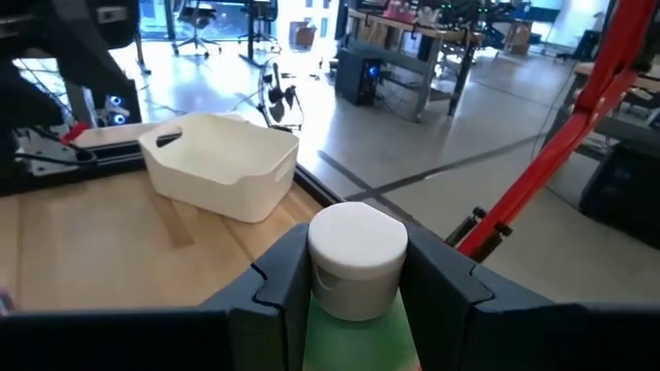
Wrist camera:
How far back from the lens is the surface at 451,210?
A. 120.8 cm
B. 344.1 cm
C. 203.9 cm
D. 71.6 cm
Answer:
C
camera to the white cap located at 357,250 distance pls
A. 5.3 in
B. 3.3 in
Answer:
B
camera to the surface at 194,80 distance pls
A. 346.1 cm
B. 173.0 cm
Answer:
A
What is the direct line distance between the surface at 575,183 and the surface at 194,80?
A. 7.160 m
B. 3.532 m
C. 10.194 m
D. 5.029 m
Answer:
B
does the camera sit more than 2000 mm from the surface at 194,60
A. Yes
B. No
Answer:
A
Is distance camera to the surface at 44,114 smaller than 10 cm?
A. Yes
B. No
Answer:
B
